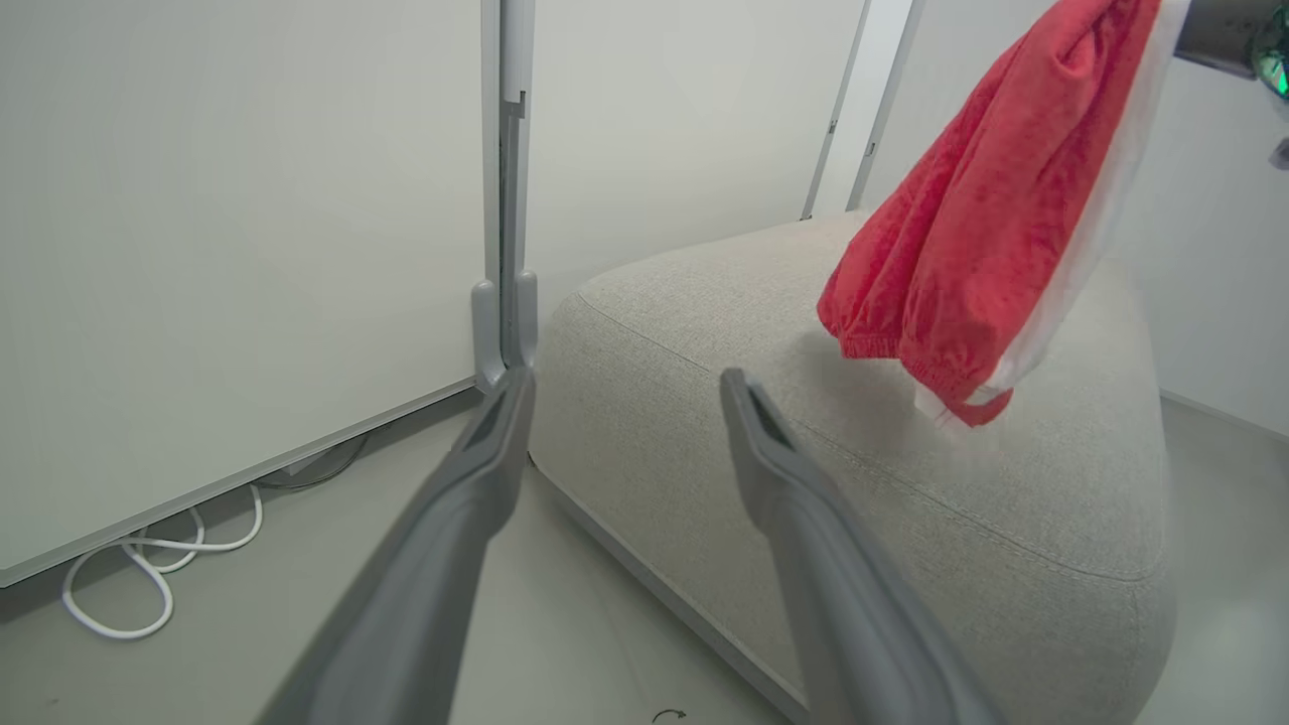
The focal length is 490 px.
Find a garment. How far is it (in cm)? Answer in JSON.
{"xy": [960, 275], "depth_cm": 22.3}
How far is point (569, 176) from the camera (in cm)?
77.5
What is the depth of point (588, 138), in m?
0.769
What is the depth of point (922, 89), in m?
1.214
